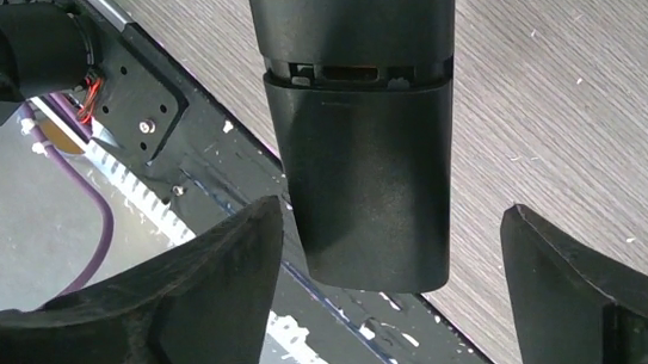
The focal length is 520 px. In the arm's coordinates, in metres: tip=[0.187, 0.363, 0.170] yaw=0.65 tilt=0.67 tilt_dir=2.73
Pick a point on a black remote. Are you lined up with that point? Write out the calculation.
Black remote: pixel (358, 39)
Spot straight below the gripper: (390, 206)
Error right in the image ~ 0.010 m, ignoring height (the point only appears left of the landing spot because of the viewpoint)
Error up in the image ~ 0.051 m
Image right, in the arm's axes = (cos(yaw), sin(yaw)) = (cos(0.65), sin(0.65)) = (0.796, 0.605)
Image up, in the arm's axes = (-sin(yaw), cos(yaw)) = (-0.605, 0.796)
Move = error right * image right + error up * image up = 0.010 * (0.796, 0.605) + 0.051 * (-0.605, 0.796) = (-0.023, 0.047) m
Target = tip + move = (0.187, 0.363) + (-0.023, 0.047) = (0.164, 0.410) m
Length of the move = sqrt((-0.023)**2 + 0.047**2) = 0.052 m
Lined up (within 0.02 m)? 0.052 >= 0.02, so no
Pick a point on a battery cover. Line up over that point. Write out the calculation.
Battery cover: pixel (364, 184)
Spot straight below the gripper: (390, 206)
Error right in the image ~ 0.007 m, ignoring height (the point only appears left of the landing spot because of the viewpoint)
Error up in the image ~ 0.020 m
Image right, in the arm's axes = (cos(yaw), sin(yaw)) = (cos(0.65), sin(0.65)) = (0.796, 0.605)
Image up, in the arm's axes = (-sin(yaw), cos(yaw)) = (-0.605, 0.796)
Move = error right * image right + error up * image up = 0.007 * (0.796, 0.605) + 0.020 * (-0.605, 0.796) = (-0.007, 0.020) m
Target = tip + move = (0.187, 0.363) + (-0.007, 0.020) = (0.180, 0.383) m
Length of the move = sqrt((-0.007)**2 + 0.020**2) = 0.021 m
Lined up before the move (within 0.02 m)? 0.021 >= 0.02, so no
